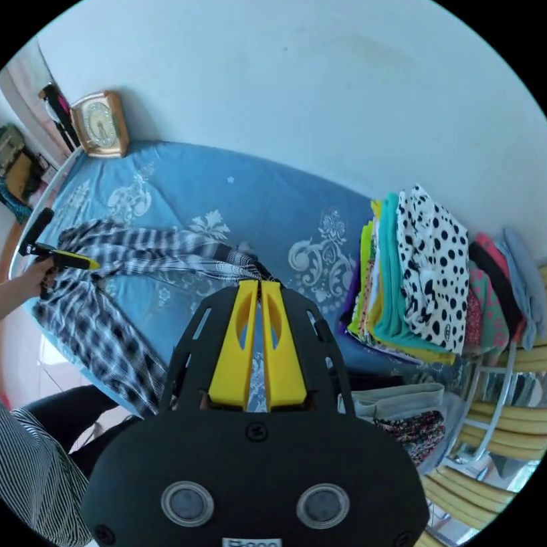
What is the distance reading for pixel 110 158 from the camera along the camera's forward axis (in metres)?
0.53

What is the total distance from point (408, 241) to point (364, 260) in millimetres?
134

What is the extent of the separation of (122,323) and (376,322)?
585 mm

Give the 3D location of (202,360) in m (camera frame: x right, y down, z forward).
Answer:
(-0.027, 0.034, 0.065)

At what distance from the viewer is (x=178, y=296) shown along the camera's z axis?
0.42 meters

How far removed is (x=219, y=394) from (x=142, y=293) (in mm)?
480

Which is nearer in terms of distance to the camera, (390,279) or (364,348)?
(390,279)

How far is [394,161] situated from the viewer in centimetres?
41.1

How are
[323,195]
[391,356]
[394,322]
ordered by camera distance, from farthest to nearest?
1. [323,195]
2. [391,356]
3. [394,322]

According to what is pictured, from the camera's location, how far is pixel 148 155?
0.53 m

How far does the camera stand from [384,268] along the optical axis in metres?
0.30

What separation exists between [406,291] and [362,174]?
0.41 metres

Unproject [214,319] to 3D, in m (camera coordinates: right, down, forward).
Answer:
(-0.027, 0.021, 0.084)

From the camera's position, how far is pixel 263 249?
0.47 meters

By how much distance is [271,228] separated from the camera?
49.1 cm

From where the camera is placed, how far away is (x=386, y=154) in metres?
0.40

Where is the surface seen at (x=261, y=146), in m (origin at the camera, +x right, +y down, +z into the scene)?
(-0.028, -0.397, 0.514)

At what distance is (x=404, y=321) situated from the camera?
0.25 meters

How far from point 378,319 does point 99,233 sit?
2.522ft

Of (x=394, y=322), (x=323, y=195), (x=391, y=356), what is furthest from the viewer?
(x=323, y=195)

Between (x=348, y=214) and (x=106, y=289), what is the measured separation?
2.437 feet

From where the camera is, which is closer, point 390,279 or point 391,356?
point 390,279
